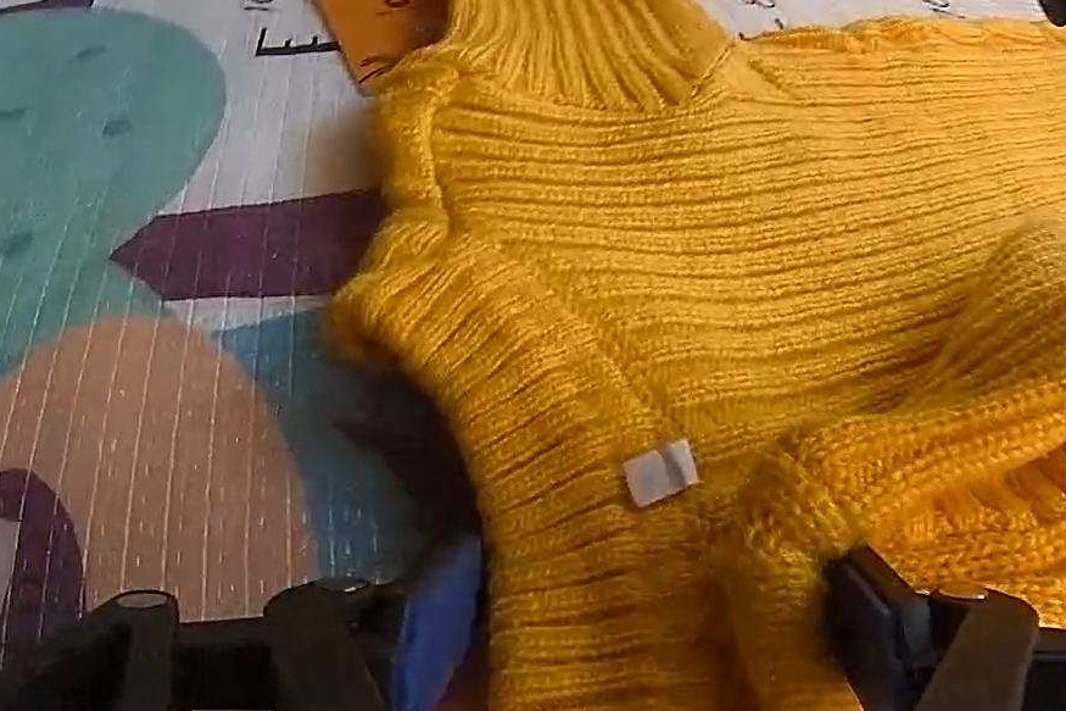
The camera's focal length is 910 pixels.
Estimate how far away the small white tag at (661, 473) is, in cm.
16.8
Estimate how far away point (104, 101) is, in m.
0.260
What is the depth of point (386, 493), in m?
0.179
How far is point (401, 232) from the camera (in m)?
0.205
